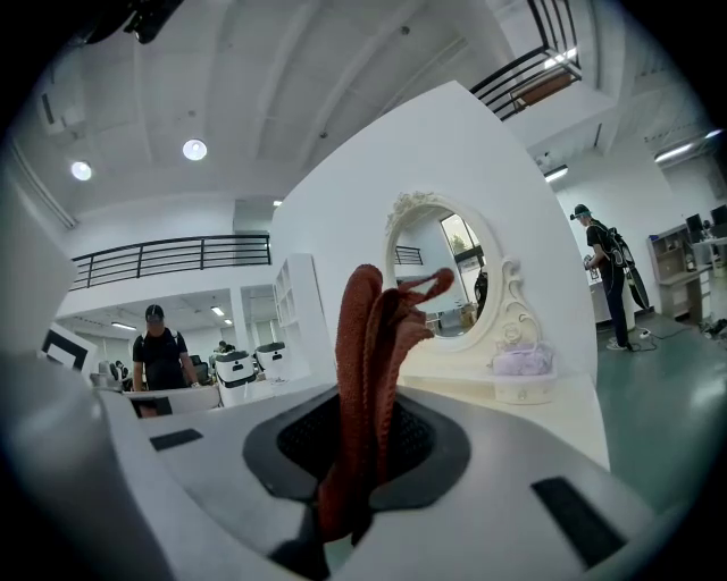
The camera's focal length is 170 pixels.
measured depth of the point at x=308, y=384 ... 133 centimetres
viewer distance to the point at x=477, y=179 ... 47 centimetres
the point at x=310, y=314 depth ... 150 centimetres
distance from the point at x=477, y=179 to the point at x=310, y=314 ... 147 centimetres
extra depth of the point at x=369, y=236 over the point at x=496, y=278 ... 48 centimetres
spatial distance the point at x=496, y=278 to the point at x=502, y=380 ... 31 centimetres
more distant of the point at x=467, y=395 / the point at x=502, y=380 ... the point at x=467, y=395
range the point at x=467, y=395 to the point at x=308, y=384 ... 124 centimetres
